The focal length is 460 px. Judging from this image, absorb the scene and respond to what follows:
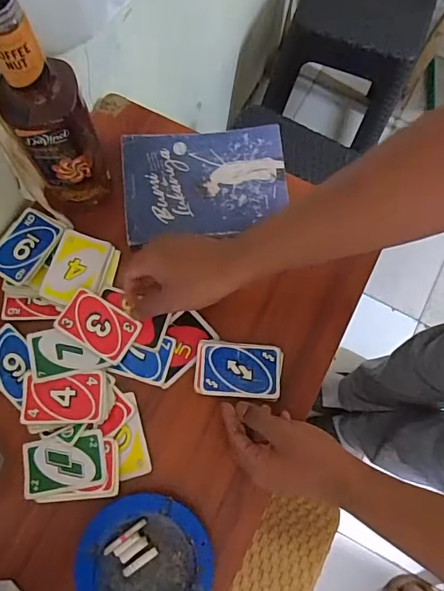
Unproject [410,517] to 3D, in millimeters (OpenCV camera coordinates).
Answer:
(139, 166, 347)

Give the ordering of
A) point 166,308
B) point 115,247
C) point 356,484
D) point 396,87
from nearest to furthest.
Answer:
point 356,484
point 166,308
point 115,247
point 396,87

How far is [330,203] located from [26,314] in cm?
35.3

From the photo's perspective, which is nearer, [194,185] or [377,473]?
[377,473]

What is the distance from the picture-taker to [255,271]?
0.40 meters

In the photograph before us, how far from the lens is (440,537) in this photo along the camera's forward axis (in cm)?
33.4

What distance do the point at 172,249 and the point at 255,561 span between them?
529mm

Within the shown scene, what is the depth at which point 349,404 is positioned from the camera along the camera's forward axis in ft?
3.64

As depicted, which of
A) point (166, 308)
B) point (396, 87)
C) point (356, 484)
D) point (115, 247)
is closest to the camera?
point (356, 484)

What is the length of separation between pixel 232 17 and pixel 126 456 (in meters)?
1.25

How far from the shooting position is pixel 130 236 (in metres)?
0.53

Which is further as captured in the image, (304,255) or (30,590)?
(30,590)

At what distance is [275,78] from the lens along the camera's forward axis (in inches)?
42.10

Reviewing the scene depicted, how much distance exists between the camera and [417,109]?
1.45 meters

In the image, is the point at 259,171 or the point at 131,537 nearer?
the point at 131,537

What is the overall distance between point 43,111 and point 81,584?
1.433ft

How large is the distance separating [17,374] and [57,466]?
0.361ft

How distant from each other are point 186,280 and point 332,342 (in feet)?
0.66

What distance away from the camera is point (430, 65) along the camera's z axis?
133.2 centimetres

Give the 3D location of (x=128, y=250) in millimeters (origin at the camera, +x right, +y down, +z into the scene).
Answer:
(-111, -53, 527)

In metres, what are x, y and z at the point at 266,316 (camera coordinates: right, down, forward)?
(0.053, 0.025, 0.554)

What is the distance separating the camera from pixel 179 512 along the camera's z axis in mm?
456

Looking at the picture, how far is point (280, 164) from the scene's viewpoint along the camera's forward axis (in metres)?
0.55
